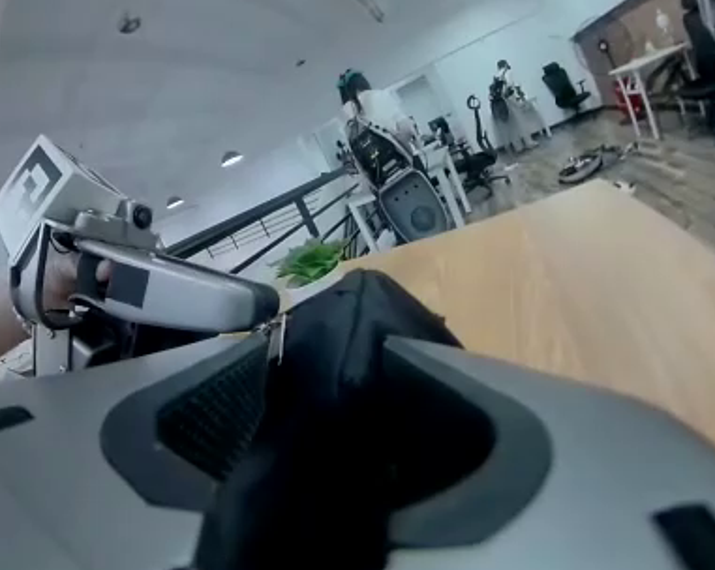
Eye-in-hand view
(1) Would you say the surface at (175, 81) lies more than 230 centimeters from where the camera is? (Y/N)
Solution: Y.
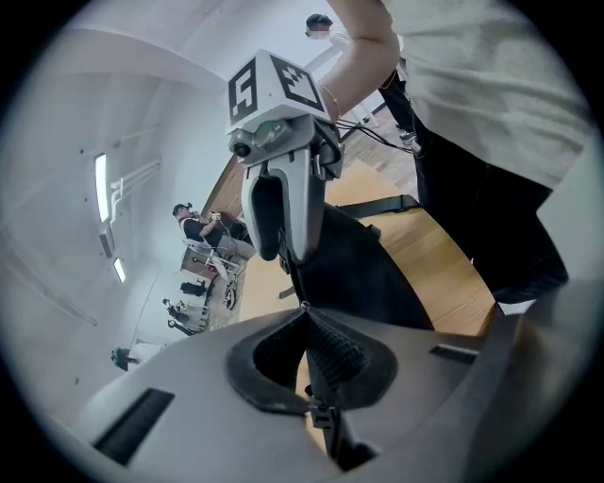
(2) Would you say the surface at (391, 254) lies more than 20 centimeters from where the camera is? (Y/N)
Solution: Y.
